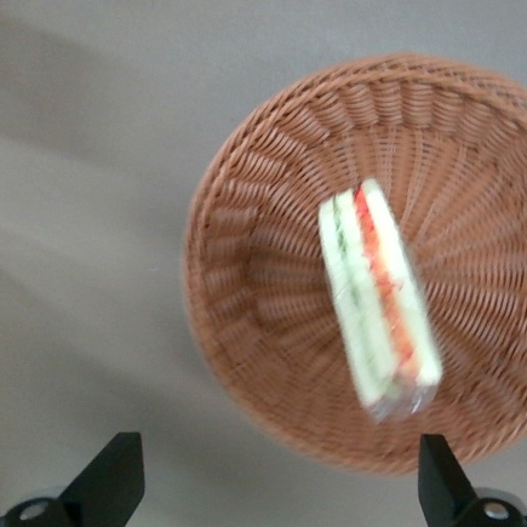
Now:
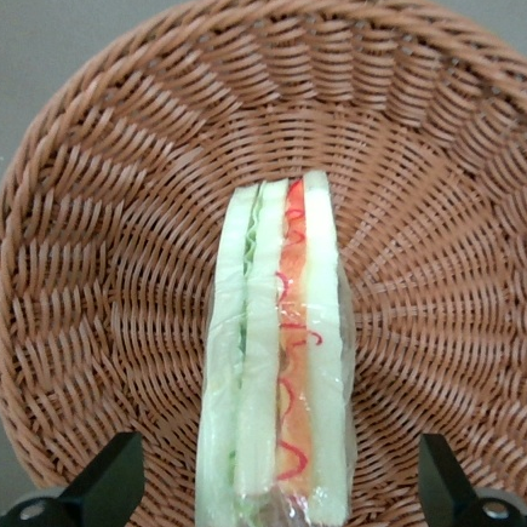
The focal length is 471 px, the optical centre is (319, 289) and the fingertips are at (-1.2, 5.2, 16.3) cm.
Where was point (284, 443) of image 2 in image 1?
[395, 348]
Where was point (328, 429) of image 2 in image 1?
[418, 335]
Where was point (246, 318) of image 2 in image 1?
[353, 285]
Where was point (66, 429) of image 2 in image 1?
[254, 384]
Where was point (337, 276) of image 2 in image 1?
[400, 246]
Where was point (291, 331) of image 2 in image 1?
[381, 287]
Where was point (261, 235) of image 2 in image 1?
[345, 232]
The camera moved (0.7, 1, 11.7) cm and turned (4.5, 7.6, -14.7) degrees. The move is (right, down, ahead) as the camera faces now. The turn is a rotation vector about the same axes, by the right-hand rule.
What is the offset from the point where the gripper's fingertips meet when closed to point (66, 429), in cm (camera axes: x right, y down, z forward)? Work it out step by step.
In image 1: (254, 384)
Lens distortion: small
Corrected for the turn = (254, 384) rotated by (-4.5, -7.6, 14.7) degrees = (159, 397)
Disparity in x = 159 - 66 = 93 px
Pixels from centre = 159 - 319 = -160 px
Depth = (focal length * move right - pixels from centre * move ahead) / disparity = (471 * 0.7 - (-160) * 11.7) / 93 = (329.7 - (-1872)) / 93 = 2201.7 / 93 = 23.7 cm
Right of the camera ~ -12.9 cm
Down from the camera ~ 7.1 cm
Offset = (right, down, depth) - fingertips = (-12.9, 7.1, 23.7) - (-1.2, 5.2, 16.3) = (-11.7, 1.9, 7.4) cm
Would closing now pinch that exact spot? no
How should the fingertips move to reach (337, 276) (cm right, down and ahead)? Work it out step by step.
In image 1: (400, 246)
Lens distortion: small
Corrected for the turn = (400, 246) rotated by (-4.5, -7.6, 14.7) degrees = (341, 297)
Disparity in y = 297 - 276 = 21 px
Pixels from centre = 297 - 289 = 8 px
Depth = (focal length * move down - pixels from centre * move ahead) / disparity = (471 * 1 - 8 * 11.7) / 21 = (471 - 93.6) / 21 = 377.4 / 21 = 18.0 cm
Right of the camera = (x - centre x) * depth / focal length = (337 - 319) * 18.0 / 471 = 0.7 cm
Down from the camera = (y - centre y) * depth / focal length = (276 - 289) * 18.0 / 471 = -0.5 cm
Offset = (right, down, depth) - fingertips = (0.7, -0.5, 18.0) - (-1.2, 5.2, 16.3) = (1.9, -5.7, 1.7) cm
Would closing now pinch that exact spot? no
